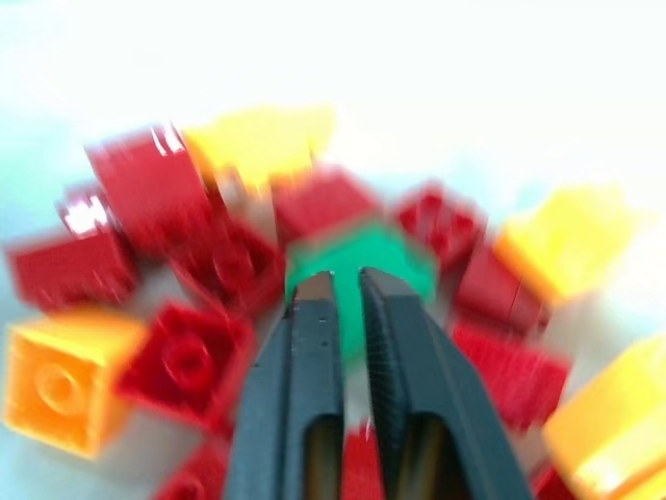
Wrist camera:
[request] Compared with pixel (580, 454), is pixel (558, 267) closer to the camera?
[reply] no
[request] Pixel (161, 236) is how far from the camera, in inches?
[reply] 5.7in
[request] Estimate the real-world distance between pixel (303, 202) and pixel (558, 267). (Unit: inches)
[reply] 3.6in
[request] Between pixel (430, 216) and pixel (382, 258), which is nearer the lens?
[reply] pixel (382, 258)
